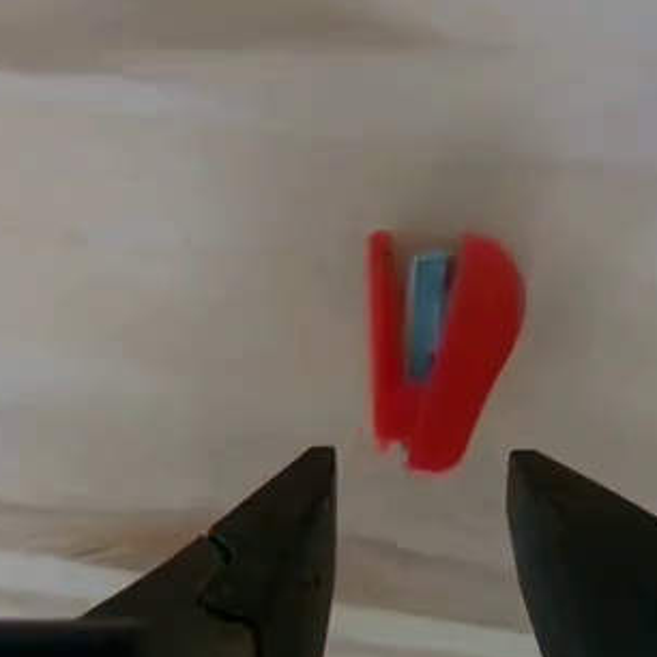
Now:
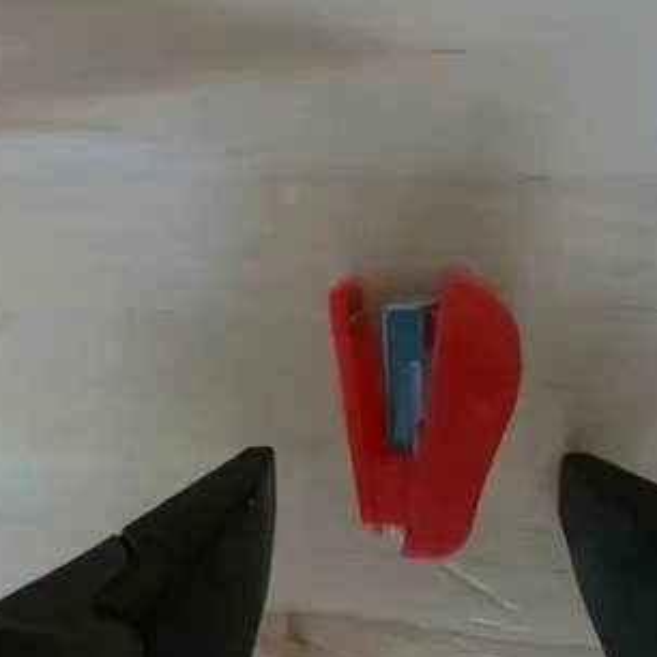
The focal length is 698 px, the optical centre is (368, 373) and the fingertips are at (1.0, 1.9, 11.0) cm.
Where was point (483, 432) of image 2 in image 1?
[482, 374]
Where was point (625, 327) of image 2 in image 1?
[612, 293]
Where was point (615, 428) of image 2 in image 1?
[594, 376]
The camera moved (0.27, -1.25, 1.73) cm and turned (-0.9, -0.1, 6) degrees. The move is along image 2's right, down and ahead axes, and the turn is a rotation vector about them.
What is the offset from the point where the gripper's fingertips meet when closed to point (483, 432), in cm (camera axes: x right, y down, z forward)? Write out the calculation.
Match in image 1: (482, 374)
Lens distortion: small
Without the rotation = (482, 374) rotated by (0.9, 0.1, -6) degrees = (482, 351)
Disparity in y = 351 − 432 = -81 px
Pixels from centre = 351 − 373 = -22 px
Depth = (focal length × move down − pixels from centre × move ahead) ÷ disparity = (698 × (-1.25) − (-22) × 1.73) ÷ (-81) = (-872.5 − (-38.06)) ÷ (-81) = -834.44 ÷ (-81) = 10.3 cm
Right of the camera = (x − centre x) × depth ÷ focal length = (483 − 368) × 10.3 ÷ 698 = 1.7 cm
Down from the camera = (y − centre y) × depth ÷ focal length = (432 − 373) × 10.3 ÷ 698 = 0.9 cm
Offset = (right, down, depth) − fingertips = (1.7, 0.9, 10.3) − (1.0, 1.9, 11.0) = (0.7, -1.0, -0.7) cm
Between the fingers? maybe
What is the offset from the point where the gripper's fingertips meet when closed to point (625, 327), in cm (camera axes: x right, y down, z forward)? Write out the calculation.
Match in image 1: (612, 293)
Lens distortion: small
Without the rotation = (612, 293) rotated by (0.9, 0.1, -6) degrees = (604, 257)
Disparity in y = 257 − 327 = -70 px
Pixels from centre = 257 − 373 = -116 px
Depth = (focal length × move down − pixels from centre × move ahead) ÷ disparity = (698 × (-1.25) − (-116) × 1.73) ÷ (-70) = (-872.5 − (-200.68)) ÷ (-70) = -671.82 ÷ (-70) = 9.6 cm
Right of the camera = (x − centre x) × depth ÷ focal length = (625 − 368) × 9.6 ÷ 698 = 3.5 cm
Down from the camera = (y − centre y) × depth ÷ focal length = (327 − 373) × 9.6 ÷ 698 = -0.6 cm
Offset = (right, down, depth) − fingertips = (3.5, -0.6, 9.6) − (1.0, 1.9, 11.0) = (2.5, -2.5, -1.4) cm
Between the fingers? no
